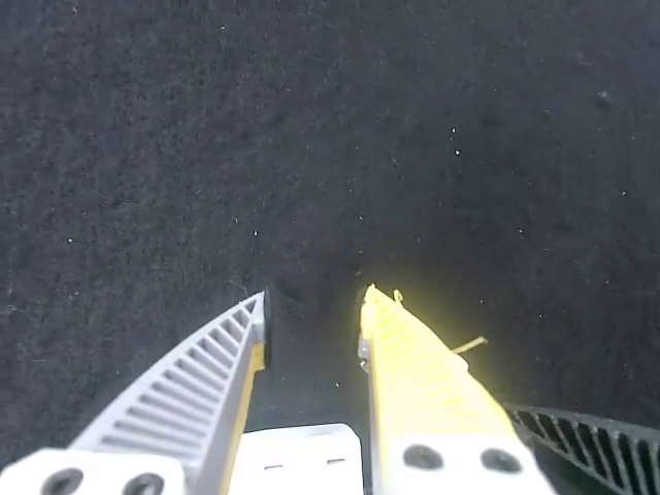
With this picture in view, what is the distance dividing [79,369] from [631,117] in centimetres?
26.5

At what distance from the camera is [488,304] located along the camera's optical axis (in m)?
0.199

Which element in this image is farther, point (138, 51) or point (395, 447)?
point (138, 51)

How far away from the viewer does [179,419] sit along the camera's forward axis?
3.35 inches

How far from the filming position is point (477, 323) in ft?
0.646

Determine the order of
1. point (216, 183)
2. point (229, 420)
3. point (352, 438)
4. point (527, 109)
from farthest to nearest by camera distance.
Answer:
1. point (527, 109)
2. point (216, 183)
3. point (352, 438)
4. point (229, 420)

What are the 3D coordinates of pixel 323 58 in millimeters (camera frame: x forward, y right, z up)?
(207, 2, 80)

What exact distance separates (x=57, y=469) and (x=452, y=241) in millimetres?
166

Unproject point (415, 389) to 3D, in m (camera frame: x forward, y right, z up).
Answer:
(0.084, 0.017, -0.027)

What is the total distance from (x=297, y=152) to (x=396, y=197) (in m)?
0.046

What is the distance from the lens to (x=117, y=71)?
0.191m

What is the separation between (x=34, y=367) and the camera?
0.554ft

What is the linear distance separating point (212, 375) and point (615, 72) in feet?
0.780

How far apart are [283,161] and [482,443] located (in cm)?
14.5

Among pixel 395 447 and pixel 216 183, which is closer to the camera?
pixel 395 447

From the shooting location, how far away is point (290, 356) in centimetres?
18.3

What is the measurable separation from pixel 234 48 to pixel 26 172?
0.096 metres

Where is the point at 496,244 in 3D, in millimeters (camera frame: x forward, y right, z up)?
(204, 77, -2)

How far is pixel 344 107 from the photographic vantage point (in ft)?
0.669

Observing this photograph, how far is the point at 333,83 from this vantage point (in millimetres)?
205

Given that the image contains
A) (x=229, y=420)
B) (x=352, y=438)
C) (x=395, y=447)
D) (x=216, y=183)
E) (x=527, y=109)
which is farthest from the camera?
(x=527, y=109)

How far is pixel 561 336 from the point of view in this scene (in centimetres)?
20.1

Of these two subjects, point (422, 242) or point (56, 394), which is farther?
point (422, 242)
